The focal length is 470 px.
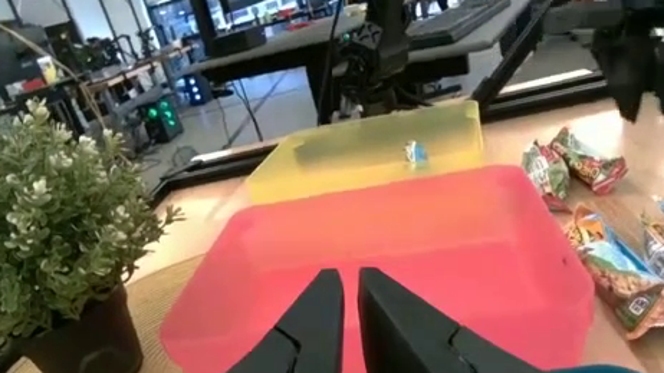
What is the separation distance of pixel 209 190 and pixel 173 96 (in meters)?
3.983

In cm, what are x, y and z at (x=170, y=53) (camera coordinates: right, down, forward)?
(-153.4, -125.8, 433.7)

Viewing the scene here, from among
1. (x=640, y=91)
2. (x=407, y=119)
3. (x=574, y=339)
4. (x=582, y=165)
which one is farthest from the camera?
(x=407, y=119)

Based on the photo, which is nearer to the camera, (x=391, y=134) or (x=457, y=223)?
(x=457, y=223)

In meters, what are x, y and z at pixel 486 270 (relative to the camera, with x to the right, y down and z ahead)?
(0.124, 0.068, 0.382)

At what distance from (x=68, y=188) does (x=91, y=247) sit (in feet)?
0.131

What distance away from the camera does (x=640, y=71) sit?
1.324 feet

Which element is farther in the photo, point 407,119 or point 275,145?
point 275,145

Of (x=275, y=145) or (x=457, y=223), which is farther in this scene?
(x=275, y=145)

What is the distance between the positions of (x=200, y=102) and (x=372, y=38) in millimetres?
4133

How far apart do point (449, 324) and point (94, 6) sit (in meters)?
5.086

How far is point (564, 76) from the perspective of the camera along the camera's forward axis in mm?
776

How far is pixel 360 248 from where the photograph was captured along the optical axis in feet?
1.448

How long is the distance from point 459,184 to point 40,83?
438.0 centimetres

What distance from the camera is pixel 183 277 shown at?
0.490 m

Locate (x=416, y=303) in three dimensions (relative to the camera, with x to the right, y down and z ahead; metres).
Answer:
(0.015, 0.021, 0.085)

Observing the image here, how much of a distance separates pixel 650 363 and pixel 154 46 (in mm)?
4812

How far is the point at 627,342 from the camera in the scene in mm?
287

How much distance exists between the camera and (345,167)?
0.628 m

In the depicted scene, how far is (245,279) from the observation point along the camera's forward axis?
41.6 cm

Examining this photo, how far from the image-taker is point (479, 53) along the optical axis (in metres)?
0.971

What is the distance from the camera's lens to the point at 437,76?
0.995 metres

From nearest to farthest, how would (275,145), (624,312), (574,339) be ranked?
(574,339) < (624,312) < (275,145)
